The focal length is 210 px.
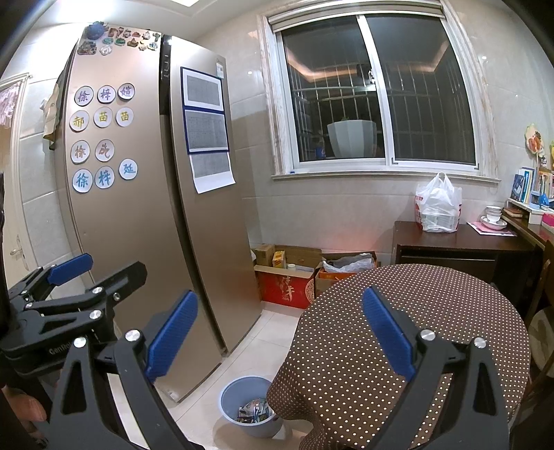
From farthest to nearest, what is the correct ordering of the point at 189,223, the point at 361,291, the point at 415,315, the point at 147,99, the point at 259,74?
the point at 259,74, the point at 189,223, the point at 147,99, the point at 361,291, the point at 415,315

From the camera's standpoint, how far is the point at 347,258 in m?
1.25

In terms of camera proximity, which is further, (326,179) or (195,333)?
(326,179)

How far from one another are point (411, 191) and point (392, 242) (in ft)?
1.17

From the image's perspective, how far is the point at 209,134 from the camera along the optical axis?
0.93 metres

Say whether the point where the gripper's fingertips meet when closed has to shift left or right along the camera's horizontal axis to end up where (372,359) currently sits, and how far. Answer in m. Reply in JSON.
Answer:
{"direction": "right", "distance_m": 0.160}

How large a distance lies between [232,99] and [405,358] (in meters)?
1.82

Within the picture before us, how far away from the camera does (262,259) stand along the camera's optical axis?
5.038 feet

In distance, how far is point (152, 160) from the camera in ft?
2.22

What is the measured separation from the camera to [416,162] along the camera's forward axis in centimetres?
111.5

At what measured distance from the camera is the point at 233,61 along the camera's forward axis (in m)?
1.31

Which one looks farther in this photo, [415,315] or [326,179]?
[326,179]

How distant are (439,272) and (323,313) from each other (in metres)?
0.38

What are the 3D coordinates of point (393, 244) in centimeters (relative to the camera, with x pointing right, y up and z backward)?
(67.1, -7.6, -112.0)

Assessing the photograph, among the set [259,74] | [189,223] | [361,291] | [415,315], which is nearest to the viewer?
[415,315]

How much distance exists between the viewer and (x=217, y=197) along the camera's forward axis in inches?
40.35

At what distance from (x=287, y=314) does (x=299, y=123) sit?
1416mm

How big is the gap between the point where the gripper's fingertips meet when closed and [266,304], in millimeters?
1573

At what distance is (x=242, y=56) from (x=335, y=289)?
1777mm

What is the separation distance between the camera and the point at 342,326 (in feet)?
1.29

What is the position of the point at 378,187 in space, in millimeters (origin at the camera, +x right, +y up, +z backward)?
(618, 277, -1201)

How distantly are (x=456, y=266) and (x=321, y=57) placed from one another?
158.9 cm

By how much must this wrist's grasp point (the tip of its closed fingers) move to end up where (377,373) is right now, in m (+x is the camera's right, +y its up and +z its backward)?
(0.160, -0.194, -0.134)

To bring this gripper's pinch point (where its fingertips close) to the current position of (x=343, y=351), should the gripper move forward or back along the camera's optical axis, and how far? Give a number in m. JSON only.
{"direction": "forward", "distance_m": 0.200}

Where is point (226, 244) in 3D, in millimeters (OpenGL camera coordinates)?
(-280, -67, -1107)

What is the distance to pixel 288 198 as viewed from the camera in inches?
59.75

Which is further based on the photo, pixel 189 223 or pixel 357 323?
pixel 189 223
